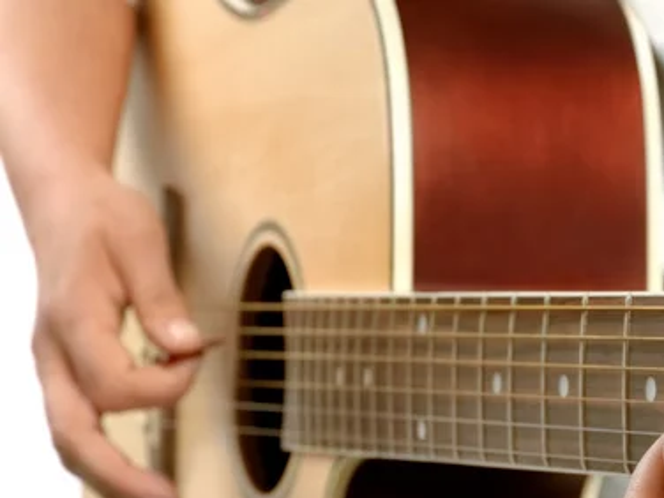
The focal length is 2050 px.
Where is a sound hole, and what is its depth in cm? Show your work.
Pixel: (262, 371)
Opposite edges: (260, 491), (264, 248)
Apparent size = sqrt((264 - 260)^2 + (491 - 248)^2) = 243 px
Physical size: about 9.3 cm
Depth = focal length * physical size / apparent size = 2050 * 9.3 / 243 = 78.5 cm
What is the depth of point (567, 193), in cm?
71.3
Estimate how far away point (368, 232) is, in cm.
69.5
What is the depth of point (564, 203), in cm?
71.2
